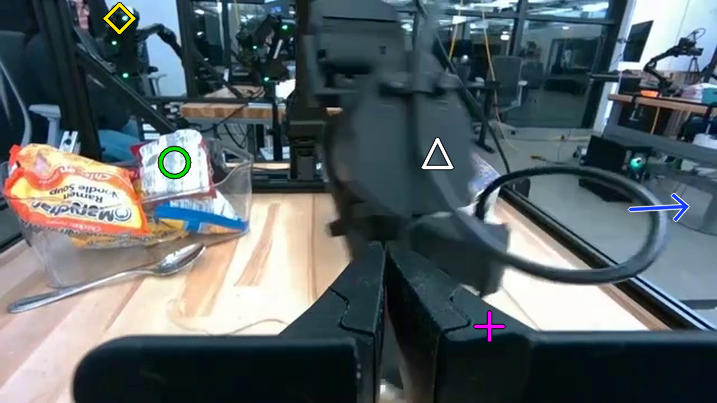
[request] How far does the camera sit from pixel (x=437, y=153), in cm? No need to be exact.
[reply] 18 cm.
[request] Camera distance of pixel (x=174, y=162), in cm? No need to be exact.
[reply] 47 cm.
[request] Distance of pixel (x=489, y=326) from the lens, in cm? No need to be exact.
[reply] 6 cm.
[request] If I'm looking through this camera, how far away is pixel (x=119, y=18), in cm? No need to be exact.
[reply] 154 cm.
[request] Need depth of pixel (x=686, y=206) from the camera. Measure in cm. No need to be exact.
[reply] 304 cm.
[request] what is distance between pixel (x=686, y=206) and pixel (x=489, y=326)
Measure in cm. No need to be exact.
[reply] 406 cm.
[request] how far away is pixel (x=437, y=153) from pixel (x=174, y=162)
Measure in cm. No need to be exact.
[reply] 41 cm.
